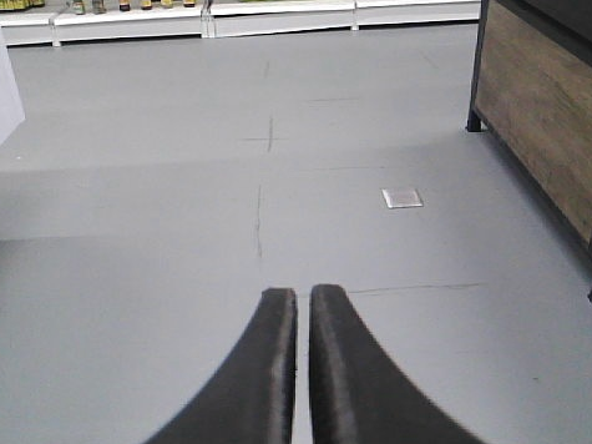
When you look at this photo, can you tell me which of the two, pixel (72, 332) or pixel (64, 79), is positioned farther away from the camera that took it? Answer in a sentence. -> As for pixel (72, 332) and pixel (64, 79), the farther away is pixel (64, 79).
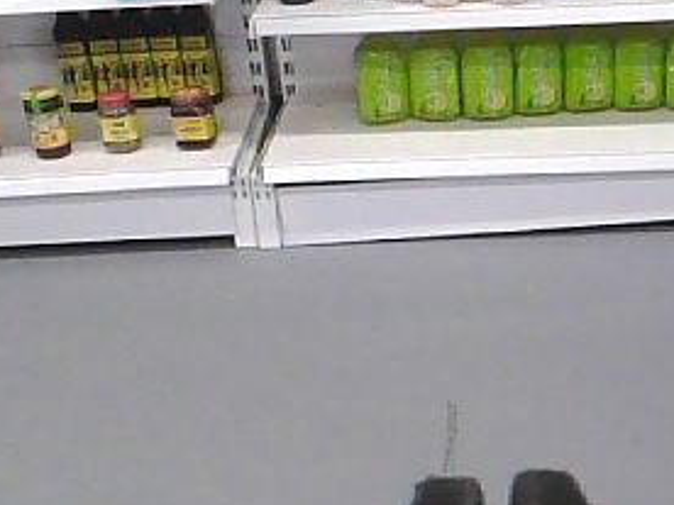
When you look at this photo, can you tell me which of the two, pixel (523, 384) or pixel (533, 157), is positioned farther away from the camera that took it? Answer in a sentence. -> As for pixel (523, 384) and pixel (533, 157), the farther away is pixel (533, 157).
